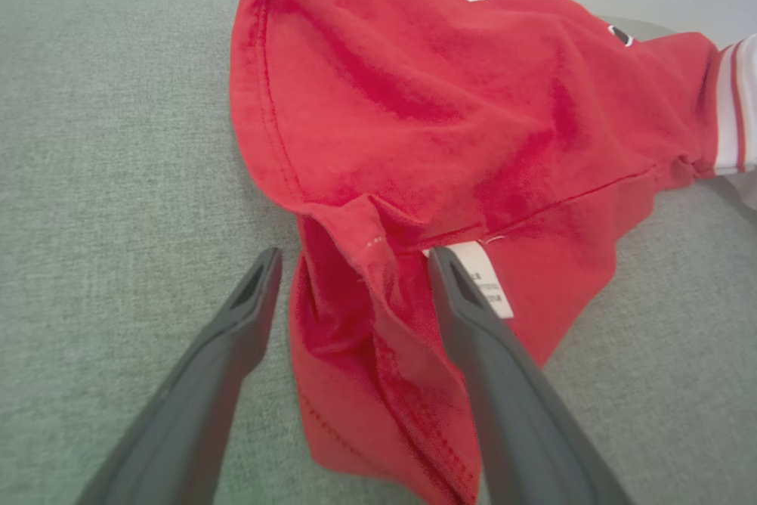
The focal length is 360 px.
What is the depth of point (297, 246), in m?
0.132
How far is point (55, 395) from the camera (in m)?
0.096
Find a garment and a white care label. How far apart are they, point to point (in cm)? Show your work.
Garment: at (459, 116), depth ≈ 14.9 cm
White care label: at (469, 250), depth ≈ 14.0 cm
Offset in the image plane ≈ 5.5 cm
Depth offset = 14.9 − 14.0 = 0.9 cm
Total distance = √(offset in the image plane² + depth offset²) = √(5.5² + 0.9²) = 5.6 cm
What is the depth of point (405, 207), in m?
0.131
